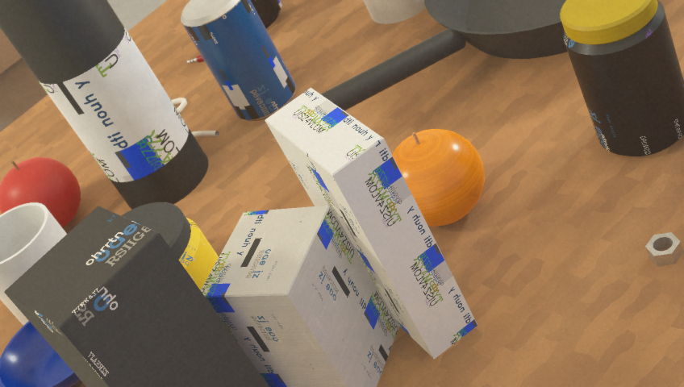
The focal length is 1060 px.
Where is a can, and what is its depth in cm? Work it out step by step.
Location: (239, 56)
Endpoints: (210, 70), (268, 35)
Apparent size = sqrt((268 - 210)^2 + (70 - 35)^2) = 68 px
True size ≈ 6.4 cm
Depth = focal length * true size / apparent size = 1060 * 6.4 / 68 = 99.8 cm
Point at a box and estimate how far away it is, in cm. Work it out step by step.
Location: (374, 216)
Endpoints: (303, 93), (450, 346)
Apparent size = sqrt((450 - 303)^2 + (346 - 93)^2) = 293 px
True size ≈ 19.2 cm
Depth = focal length * true size / apparent size = 1060 * 19.2 / 293 = 69.5 cm
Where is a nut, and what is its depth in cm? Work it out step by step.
Location: (663, 243)
Endpoints: (652, 237), (676, 261)
Apparent size = sqrt((676 - 652)^2 + (261 - 237)^2) = 34 px
True size ≈ 2.2 cm
Depth = focal length * true size / apparent size = 1060 * 2.2 / 34 = 68.6 cm
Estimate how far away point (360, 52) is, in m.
1.049
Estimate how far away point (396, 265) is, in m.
0.656
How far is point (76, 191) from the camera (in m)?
1.015
